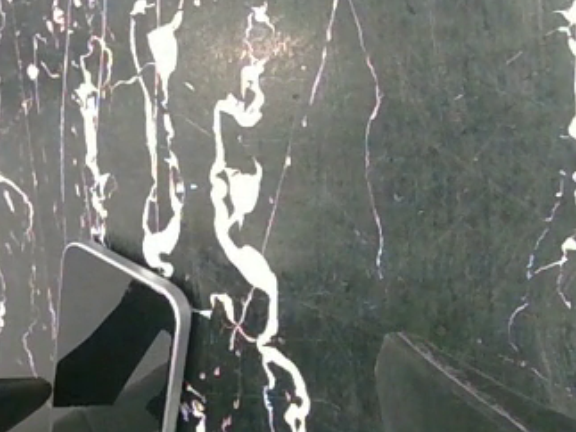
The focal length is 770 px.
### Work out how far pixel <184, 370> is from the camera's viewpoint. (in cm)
about 30.4cm

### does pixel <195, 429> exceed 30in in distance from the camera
nope

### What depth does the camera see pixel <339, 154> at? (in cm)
about 25.1cm

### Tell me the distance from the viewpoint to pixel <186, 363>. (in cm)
about 30.5cm

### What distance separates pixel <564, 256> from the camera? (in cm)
about 21.7cm

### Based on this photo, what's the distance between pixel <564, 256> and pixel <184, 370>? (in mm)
about 152mm

